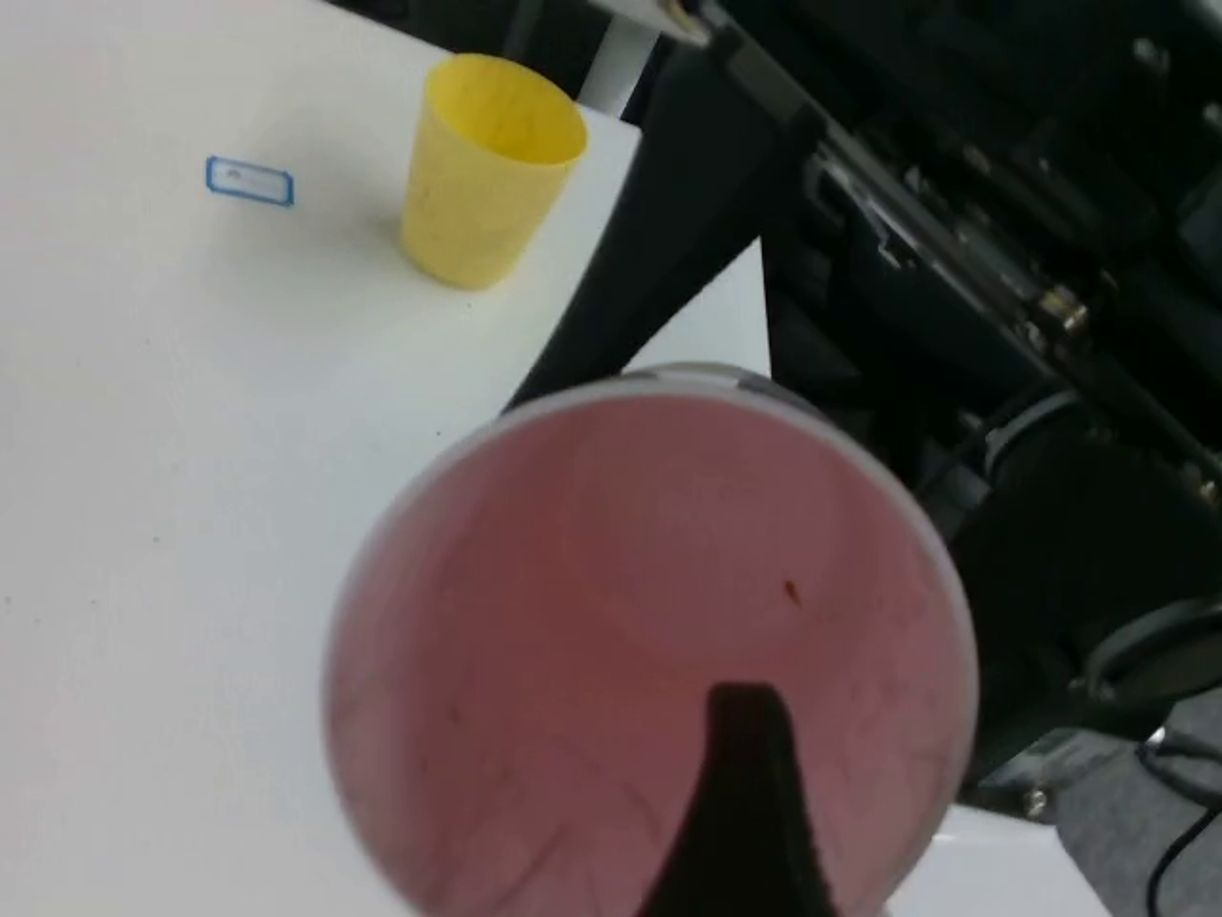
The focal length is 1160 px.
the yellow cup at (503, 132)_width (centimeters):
6.5
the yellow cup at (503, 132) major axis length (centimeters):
10.1
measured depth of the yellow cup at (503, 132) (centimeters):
53.5
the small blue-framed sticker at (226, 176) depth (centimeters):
54.1
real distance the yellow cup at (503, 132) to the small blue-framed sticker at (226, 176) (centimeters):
13.0
